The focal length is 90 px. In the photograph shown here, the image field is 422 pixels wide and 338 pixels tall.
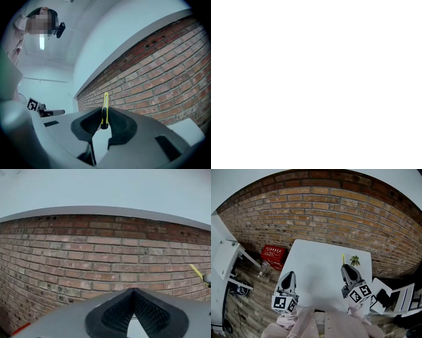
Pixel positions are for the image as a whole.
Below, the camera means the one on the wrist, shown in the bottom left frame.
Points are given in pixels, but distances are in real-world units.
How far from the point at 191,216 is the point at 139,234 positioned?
1.403 feet

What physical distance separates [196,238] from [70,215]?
3.561ft

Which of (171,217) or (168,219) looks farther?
(168,219)

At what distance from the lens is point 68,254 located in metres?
0.600

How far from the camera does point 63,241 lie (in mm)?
625

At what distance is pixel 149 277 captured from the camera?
492mm

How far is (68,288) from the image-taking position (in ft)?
1.833

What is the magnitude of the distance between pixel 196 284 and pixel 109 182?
40.83 inches

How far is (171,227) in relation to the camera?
0.519m

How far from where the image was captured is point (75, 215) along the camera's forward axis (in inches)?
25.60

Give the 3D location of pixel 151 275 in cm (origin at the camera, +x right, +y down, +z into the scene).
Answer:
(28.7, 15.1, 49.2)

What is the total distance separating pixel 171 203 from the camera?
1.344 feet

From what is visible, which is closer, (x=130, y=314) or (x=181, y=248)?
(x=130, y=314)

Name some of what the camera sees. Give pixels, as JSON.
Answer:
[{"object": "knife", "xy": [196, 271]}]

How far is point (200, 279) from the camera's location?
40.8 centimetres

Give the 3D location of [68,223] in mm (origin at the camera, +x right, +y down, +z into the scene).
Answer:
(-287, -217, 645)

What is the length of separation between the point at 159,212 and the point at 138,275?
42.4 cm

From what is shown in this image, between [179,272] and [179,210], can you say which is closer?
[179,210]
